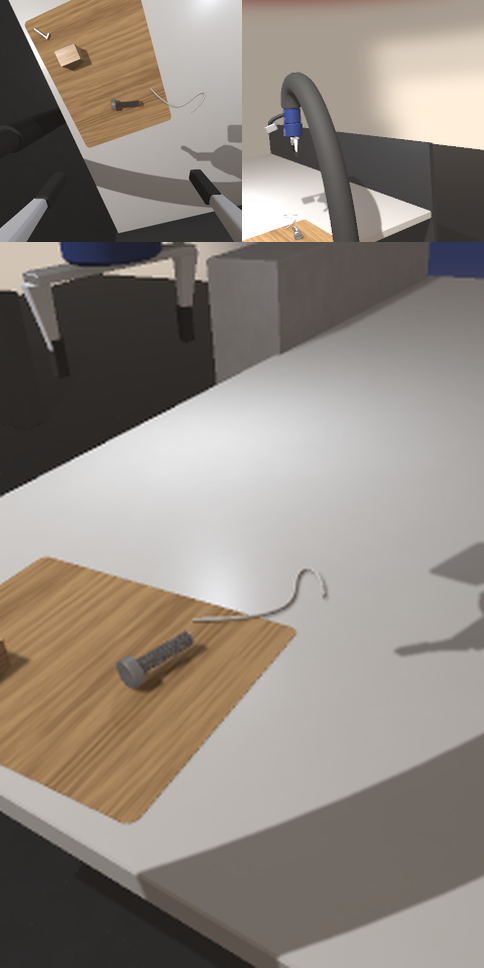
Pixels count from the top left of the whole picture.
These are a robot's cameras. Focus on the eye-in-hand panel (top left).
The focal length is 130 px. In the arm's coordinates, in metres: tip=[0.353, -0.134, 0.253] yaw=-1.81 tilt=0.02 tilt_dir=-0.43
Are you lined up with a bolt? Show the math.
Bolt: pixel (116, 104)
Spot straight below the gripper: (126, 110)
Offset right in the picture ≈ -0.029 m
Offset up in the picture ≈ 0.020 m
Picture right, in the arm's axes = (cos(yaw), sin(yaw)) = (cos(-1.81), sin(-1.81)) = (-0.237, -0.972)
Picture up, in the arm's axes = (-sin(yaw), cos(yaw)) = (0.972, -0.237)
Move = offset right * picture right + offset up * picture up = -0.029 * (-0.237, -0.972) + 0.020 * (0.972, -0.237) = (0.026, 0.023) m
Target = tip + move = (0.353, -0.134) + (0.026, 0.023) = (0.379, -0.111) m
Length of the move = sqrt(0.026^2 + 0.023^2) = 0.035 m
Lined up (within 0.02 m)? 0.035 >= 0.02, so no
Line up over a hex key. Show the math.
Hex key: pixel (42, 34)
Spot straight below the gripper: (126, 110)
Offset right in the picture ≈ -0.202 m
Offset up in the picture ≈ 0.190 m
Picture right, in the arm's axes = (cos(yaw), sin(yaw)) = (cos(-1.81), sin(-1.81)) = (-0.237, -0.972)
Picture up, in the arm's axes = (-sin(yaw), cos(yaw)) = (0.972, -0.237)
Move = offset right * picture right + offset up * picture up = -0.202 * (-0.237, -0.972) + 0.190 * (0.972, -0.237) = (0.233, 0.151) m
Target = tip + move = (0.353, -0.134) + (0.233, 0.151) = (0.586, 0.017) m
Length of the move = sqrt(0.233^2 + 0.151^2) = 0.278 m
Lined up already (within 0.02 m)? 0.278 >= 0.02, so no
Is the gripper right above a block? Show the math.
Block: pixel (69, 56)
Spot straight below the gripper: (126, 110)
Offset right in the picture ≈ -0.133 m
Offset up in the picture ≈ 0.137 m
Picture right, in the arm's axes = (cos(yaw), sin(yaw)) = (cos(-1.81), sin(-1.81)) = (-0.237, -0.972)
Picture up, in the arm's axes = (-sin(yaw), cos(yaw)) = (0.972, -0.237)
Move = offset right * picture right + offset up * picture up = -0.133 * (-0.237, -0.972) + 0.137 * (0.972, -0.237) = (0.165, 0.097) m
Target = tip + move = (0.353, -0.134) + (0.165, 0.097) = (0.518, -0.037) m
Length of the move = sqrt(0.165^2 + 0.097^2) = 0.191 m
Lined up (within 0.02 m)? 0.191 >= 0.02, so no
